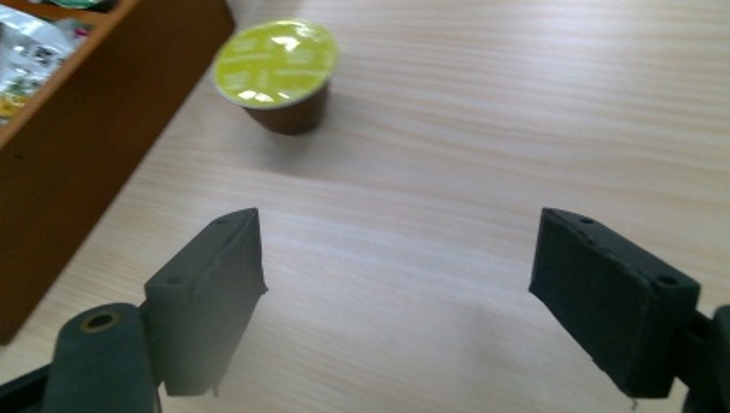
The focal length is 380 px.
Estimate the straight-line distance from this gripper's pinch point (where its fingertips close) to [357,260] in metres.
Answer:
0.044

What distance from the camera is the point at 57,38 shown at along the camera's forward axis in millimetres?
158

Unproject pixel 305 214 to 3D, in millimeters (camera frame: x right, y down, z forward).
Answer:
(-25, 4, 163)

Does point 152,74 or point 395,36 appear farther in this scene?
point 395,36

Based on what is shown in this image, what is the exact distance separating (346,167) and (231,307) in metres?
0.102

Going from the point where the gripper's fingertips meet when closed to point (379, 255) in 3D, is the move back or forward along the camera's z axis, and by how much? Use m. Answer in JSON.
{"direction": "forward", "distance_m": 0.039}

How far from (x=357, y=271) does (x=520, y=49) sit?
146mm

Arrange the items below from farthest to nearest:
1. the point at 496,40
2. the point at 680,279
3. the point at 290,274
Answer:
the point at 496,40, the point at 290,274, the point at 680,279

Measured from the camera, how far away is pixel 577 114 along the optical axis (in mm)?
175

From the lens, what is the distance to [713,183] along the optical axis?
153 mm

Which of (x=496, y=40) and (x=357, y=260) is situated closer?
(x=357, y=260)

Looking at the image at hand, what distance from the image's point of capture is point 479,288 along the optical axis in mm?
142

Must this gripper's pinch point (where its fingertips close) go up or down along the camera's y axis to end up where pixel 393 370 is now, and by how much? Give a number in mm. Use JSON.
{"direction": "down", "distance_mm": 51}

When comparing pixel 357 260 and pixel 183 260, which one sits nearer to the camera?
pixel 183 260

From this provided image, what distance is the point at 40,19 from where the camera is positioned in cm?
16.3

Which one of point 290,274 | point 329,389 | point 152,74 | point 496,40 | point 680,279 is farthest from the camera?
point 496,40

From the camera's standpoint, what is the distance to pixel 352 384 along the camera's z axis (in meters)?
0.131

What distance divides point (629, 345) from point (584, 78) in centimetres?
15.8

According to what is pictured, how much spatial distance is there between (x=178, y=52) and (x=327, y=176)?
102mm

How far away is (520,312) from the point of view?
5.39 inches

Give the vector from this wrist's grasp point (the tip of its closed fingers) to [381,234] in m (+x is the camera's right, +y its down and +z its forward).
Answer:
(-0.002, 0.005, 0.043)

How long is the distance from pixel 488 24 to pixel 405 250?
0.465ft

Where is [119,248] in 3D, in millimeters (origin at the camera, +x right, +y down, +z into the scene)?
(-107, 19, 163)

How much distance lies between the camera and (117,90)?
6.39 inches

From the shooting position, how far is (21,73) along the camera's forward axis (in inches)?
6.41

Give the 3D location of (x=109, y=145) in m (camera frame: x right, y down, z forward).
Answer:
(-0.113, -0.027, 0.165)

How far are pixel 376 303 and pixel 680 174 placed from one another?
0.456ft
